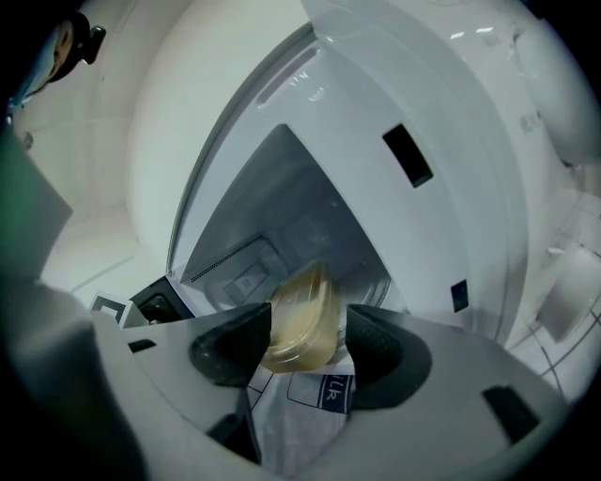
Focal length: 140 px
From this vantage point, how far off is pixel column 321, row 197? (in inches) 12.9 inches
Now determine: pixel column 245, row 149 or pixel column 269, row 249, which is farther from the camera? pixel column 269, row 249
Is pixel column 259, row 116 at less than 5 inches from the camera? yes
